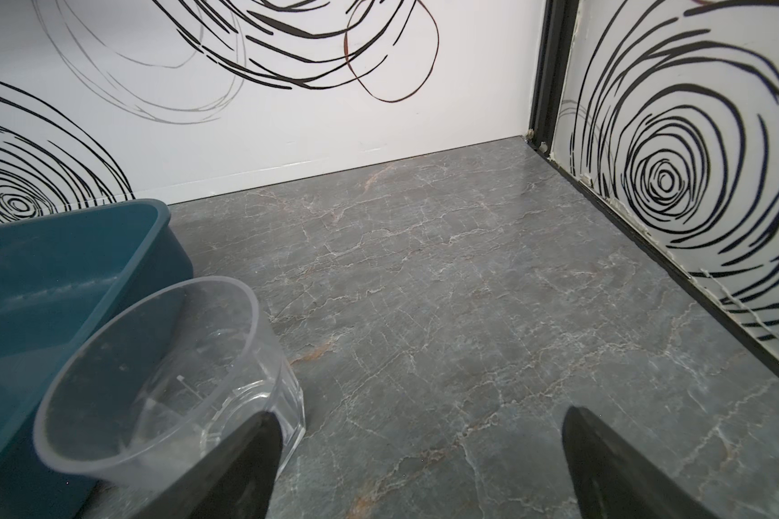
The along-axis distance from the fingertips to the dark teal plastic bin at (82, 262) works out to eight inches.
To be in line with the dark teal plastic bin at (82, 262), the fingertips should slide twelve inches to the left.
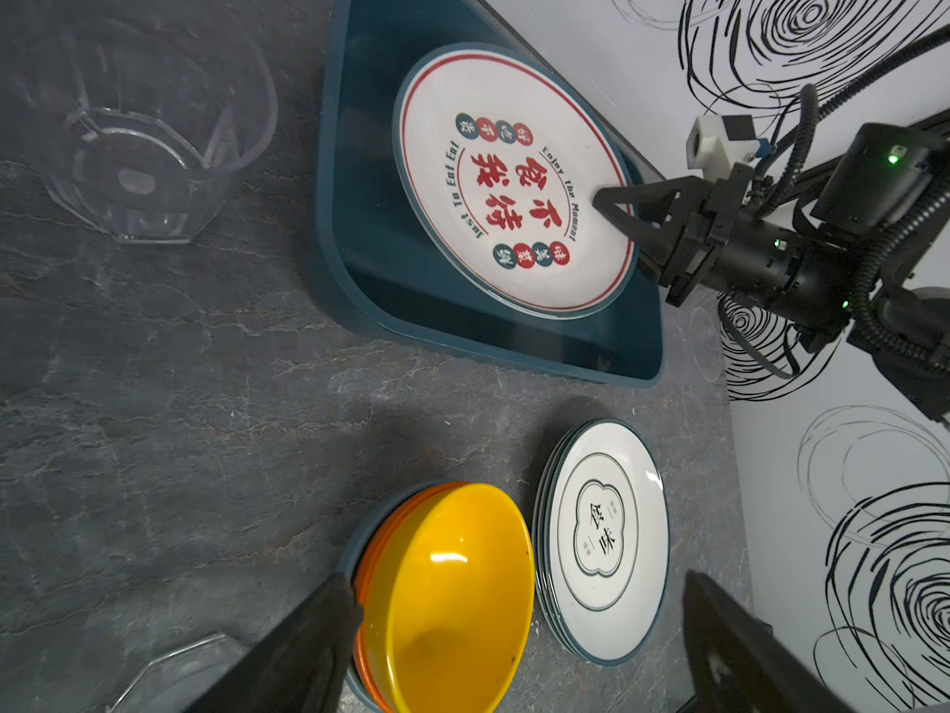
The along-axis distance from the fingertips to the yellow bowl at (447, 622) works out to four inches.
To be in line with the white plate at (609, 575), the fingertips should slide four inches to the right.
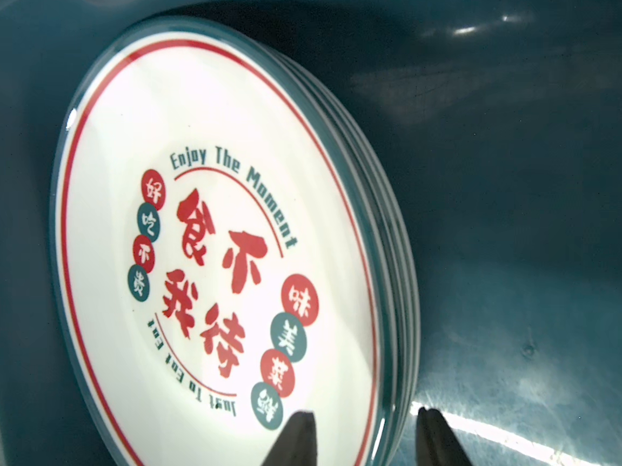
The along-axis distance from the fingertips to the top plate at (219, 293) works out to three inches.
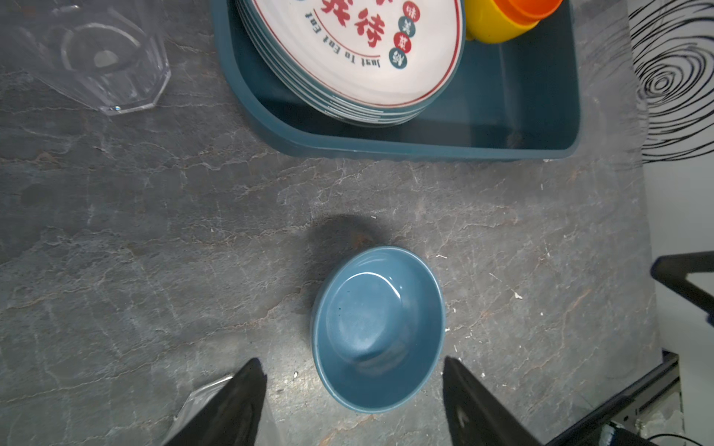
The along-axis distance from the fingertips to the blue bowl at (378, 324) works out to four inches.
